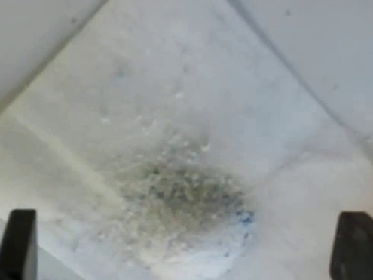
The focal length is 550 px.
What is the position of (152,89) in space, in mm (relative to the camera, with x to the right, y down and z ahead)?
(-11, -16, 170)

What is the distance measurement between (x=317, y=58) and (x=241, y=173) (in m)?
0.042

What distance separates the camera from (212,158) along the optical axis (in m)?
0.184

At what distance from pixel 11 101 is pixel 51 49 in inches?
0.80

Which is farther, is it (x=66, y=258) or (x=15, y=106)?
(x=66, y=258)

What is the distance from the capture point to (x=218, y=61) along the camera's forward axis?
0.171 m

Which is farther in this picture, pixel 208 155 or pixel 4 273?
pixel 208 155

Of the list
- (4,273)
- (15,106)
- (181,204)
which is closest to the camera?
(4,273)

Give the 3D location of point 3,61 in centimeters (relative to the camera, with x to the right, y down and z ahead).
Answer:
(-5.4, -2.3, 15.8)

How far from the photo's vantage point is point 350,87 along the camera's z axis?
0.603 feet

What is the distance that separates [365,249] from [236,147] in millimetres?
50

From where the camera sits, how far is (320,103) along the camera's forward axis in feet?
0.604

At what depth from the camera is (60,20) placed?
15.7cm

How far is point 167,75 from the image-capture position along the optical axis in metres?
0.170

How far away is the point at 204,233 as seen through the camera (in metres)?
0.195

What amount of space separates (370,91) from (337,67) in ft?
0.047

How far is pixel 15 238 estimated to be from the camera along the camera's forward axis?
5.12 inches

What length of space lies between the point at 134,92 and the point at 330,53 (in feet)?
0.194

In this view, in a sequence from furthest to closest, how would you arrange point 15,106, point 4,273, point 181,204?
1. point 181,204
2. point 15,106
3. point 4,273

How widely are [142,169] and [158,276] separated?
0.145 feet

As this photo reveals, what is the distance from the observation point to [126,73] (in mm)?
167

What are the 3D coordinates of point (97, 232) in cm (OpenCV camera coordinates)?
(-3.0, 3.1, 18.6)
